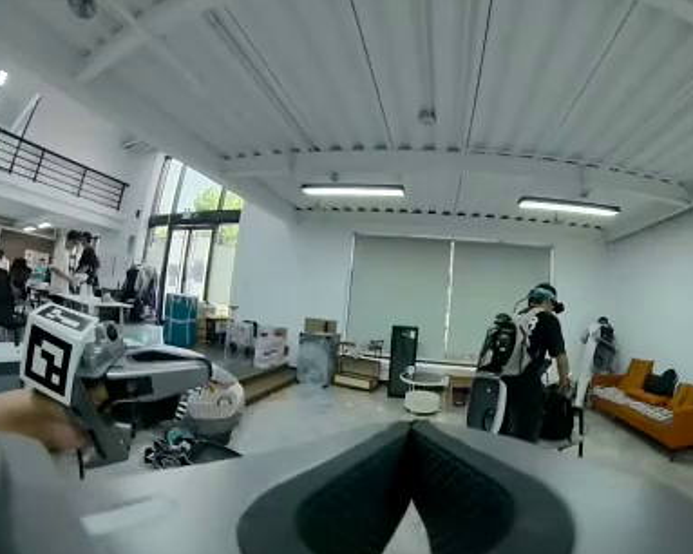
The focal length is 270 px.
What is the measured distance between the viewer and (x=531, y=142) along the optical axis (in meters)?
1.906

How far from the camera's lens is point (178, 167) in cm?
688.4

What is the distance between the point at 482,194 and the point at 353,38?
8.439 ft

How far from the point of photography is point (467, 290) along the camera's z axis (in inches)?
165.12

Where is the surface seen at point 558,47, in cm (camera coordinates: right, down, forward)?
(110.7, -134.9, 98.2)

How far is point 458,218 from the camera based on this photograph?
420.4cm

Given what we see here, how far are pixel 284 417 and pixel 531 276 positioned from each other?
4218 millimetres

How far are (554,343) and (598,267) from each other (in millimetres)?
3609

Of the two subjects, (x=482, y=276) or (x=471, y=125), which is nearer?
(x=471, y=125)

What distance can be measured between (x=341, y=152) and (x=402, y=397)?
10.744 ft

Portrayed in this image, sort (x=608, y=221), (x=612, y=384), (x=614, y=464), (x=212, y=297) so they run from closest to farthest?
(x=614, y=464), (x=612, y=384), (x=608, y=221), (x=212, y=297)

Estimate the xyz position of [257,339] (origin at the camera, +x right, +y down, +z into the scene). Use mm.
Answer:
(-1400, 956, 4271)

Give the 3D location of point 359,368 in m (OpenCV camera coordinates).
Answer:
(0.171, 1.479, 4.323)

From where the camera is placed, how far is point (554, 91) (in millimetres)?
1294

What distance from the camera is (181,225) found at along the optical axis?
21.111ft

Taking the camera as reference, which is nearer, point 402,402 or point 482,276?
point 402,402

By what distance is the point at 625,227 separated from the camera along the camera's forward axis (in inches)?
106.46

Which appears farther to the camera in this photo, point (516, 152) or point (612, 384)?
point (612, 384)

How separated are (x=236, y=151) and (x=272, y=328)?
279.4 centimetres

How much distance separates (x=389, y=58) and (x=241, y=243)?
15.322 ft

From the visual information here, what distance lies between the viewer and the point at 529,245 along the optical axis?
384.8 centimetres

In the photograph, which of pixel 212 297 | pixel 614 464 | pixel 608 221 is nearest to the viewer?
pixel 614 464

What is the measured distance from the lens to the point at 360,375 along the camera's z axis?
4.240 metres
